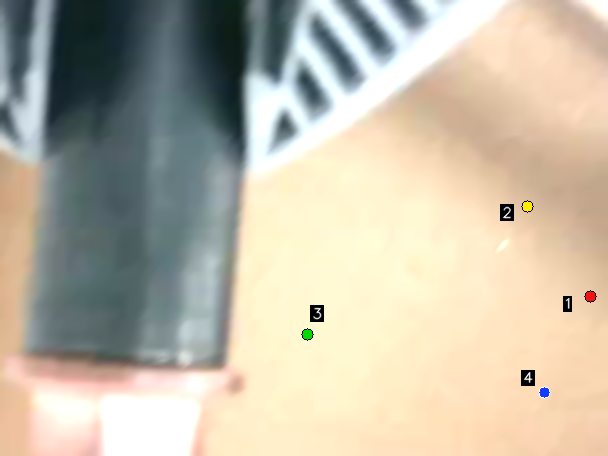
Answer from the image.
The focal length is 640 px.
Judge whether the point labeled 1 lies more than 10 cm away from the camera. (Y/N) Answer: Y
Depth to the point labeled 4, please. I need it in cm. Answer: 20.8
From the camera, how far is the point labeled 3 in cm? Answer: 21.2
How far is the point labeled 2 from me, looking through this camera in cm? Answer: 20.0
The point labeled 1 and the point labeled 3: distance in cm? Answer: 9.1
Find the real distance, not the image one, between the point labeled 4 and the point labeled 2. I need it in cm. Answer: 6.2
